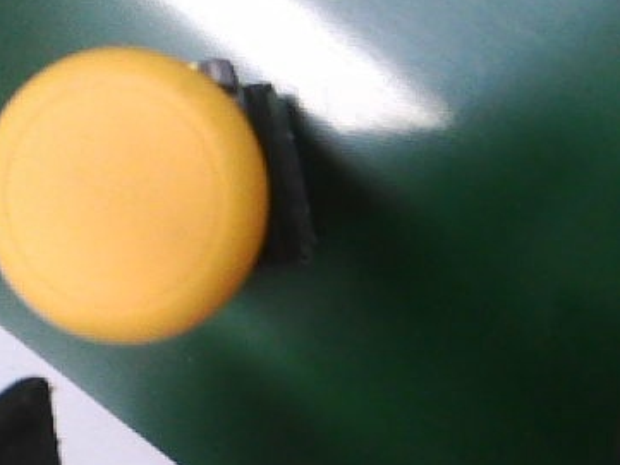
Q1. What's the distance from my viewpoint to the spot at pixel (468, 446) in cm?
A1. 18.3cm.

Q2. What's the distance from my viewpoint to the spot at pixel (459, 326) in cm?
A2. 18.1cm.

Q3. What's the distance from my viewpoint to the spot at pixel (593, 438) in cm?
A3. 17.9cm.

Q4. What's the distance from my viewpoint to the spot at pixel (334, 66) in cm?
A4. 17.9cm.

Q5. What's the distance from my viewpoint to the spot at pixel (83, 191) in cm?
A5. 11.0cm.

Q6. What's the distance from my viewpoint to the spot at pixel (555, 127) in cm?
A6. 17.5cm.

